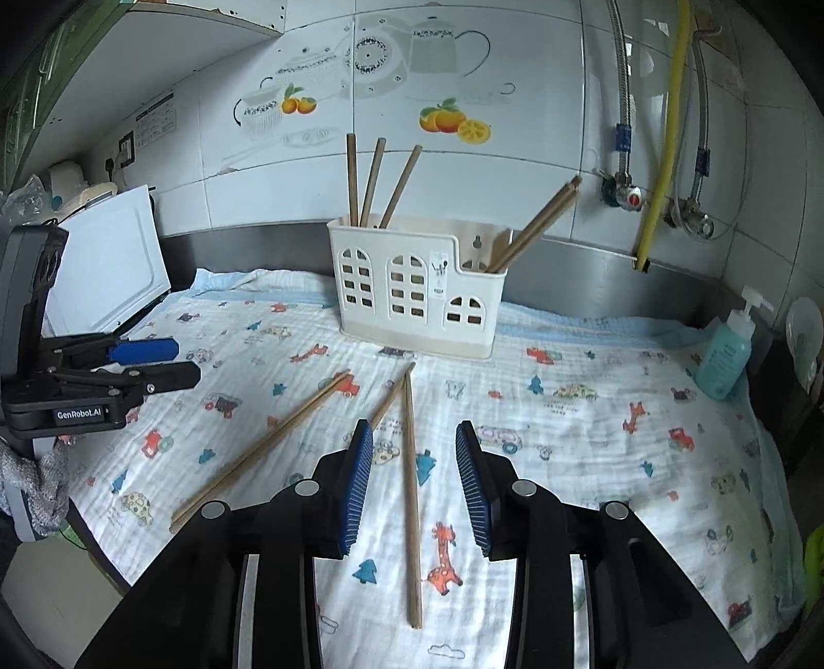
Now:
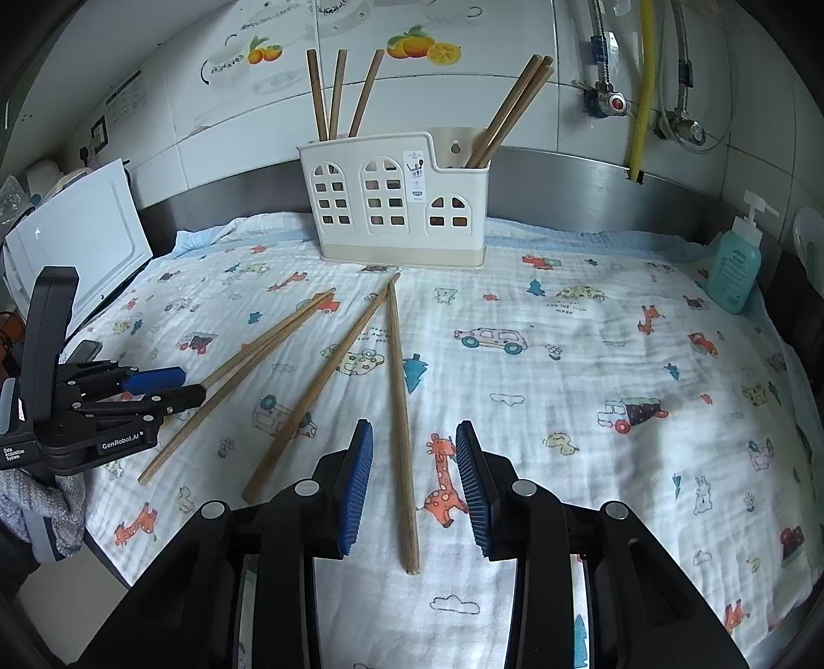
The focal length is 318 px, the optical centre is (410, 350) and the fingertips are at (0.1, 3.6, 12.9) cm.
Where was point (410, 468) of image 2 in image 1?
[418, 548]
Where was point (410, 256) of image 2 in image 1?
[425, 344]
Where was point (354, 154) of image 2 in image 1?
[383, 245]
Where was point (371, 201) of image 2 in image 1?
[394, 291]
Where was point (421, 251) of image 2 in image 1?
[436, 342]
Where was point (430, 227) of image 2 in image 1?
[446, 322]
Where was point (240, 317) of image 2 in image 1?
[264, 386]
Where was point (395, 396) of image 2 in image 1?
[408, 487]
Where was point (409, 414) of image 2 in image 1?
[419, 504]
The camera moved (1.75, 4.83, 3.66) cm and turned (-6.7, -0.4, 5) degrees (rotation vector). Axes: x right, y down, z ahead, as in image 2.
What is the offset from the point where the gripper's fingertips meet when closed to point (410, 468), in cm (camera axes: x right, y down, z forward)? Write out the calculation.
In image 1: (418, 548)
Lens distortion: too large to triangulate
Depth: about 16.3 cm
Right of the camera: about 0.0 cm
Down from the camera: about 6.4 cm
Offset = (right, down, depth) - fingertips = (0.0, 6.4, 16.3) - (0.1, 3.6, 12.9) = (-0.1, 2.8, 3.4) cm
If I closed now, would that point be between the fingertips? no
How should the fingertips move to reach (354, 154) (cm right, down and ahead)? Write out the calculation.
In image 1: (383, 245)
Lens distortion: too large to triangulate
Depth: about 25.6 cm
Right of the camera: about -5.4 cm
Down from the camera: about -18.6 cm
Offset = (right, down, depth) - fingertips = (-5.4, -18.6, 25.6) - (0.1, 3.6, 12.9) = (-5.5, -22.2, 12.7) cm
If I closed now, would that point be between the fingertips? no
